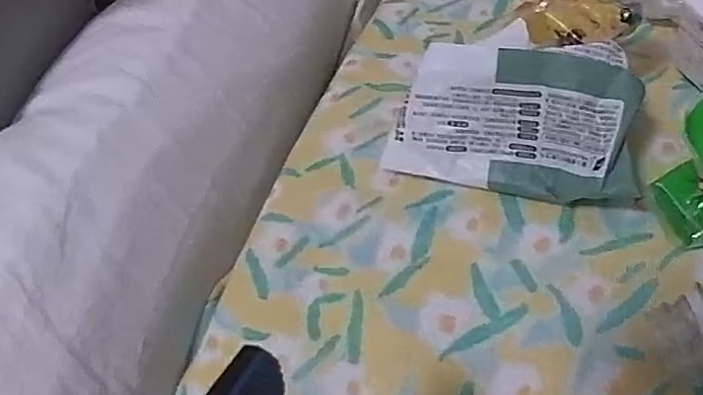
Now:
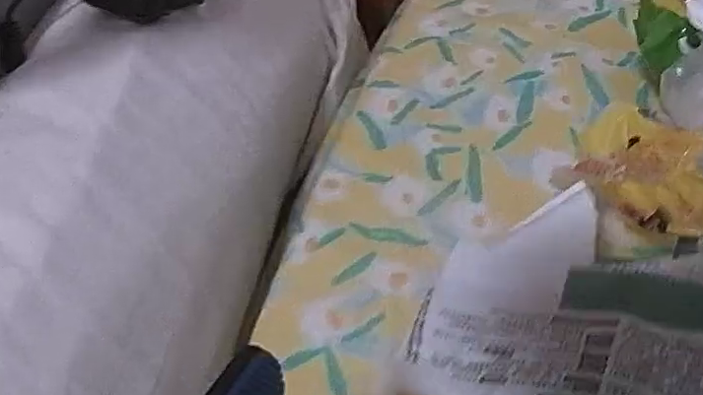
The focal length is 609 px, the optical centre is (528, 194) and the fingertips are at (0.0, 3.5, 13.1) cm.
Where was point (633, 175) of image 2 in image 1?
[553, 6]
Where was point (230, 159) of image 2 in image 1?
[277, 49]
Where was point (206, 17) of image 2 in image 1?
out of view
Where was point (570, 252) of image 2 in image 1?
[503, 47]
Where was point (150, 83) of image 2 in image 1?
out of view
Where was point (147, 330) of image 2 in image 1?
[208, 150]
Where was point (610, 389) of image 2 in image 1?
[544, 152]
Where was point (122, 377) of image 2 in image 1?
[187, 179]
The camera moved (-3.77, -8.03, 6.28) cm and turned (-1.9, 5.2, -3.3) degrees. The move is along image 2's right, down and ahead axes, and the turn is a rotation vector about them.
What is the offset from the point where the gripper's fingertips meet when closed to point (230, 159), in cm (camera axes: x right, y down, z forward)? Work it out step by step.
Match in image 1: (277, 49)
Lens distortion: too large to triangulate
Depth: about 21.4 cm
Right of the camera: about -11.4 cm
Down from the camera: about -1.4 cm
From the fingertips = (right, down, depth) - fingertips = (-11.4, -1.4, 21.4) - (0.0, 3.5, 13.1) = (-11.4, -4.9, 8.3) cm
Is that point where the fingertips would close? no
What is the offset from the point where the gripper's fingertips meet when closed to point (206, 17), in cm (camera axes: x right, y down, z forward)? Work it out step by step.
Match in image 1: out of view, so can't triangulate
Depth: about 22.7 cm
Right of the camera: about -13.8 cm
Down from the camera: about -7.6 cm
From the fingertips = (right, down, depth) - fingertips = (-13.8, -7.6, 22.7) - (0.0, 3.5, 13.1) = (-13.8, -11.1, 9.6) cm
Is that point where the fingertips would close? no
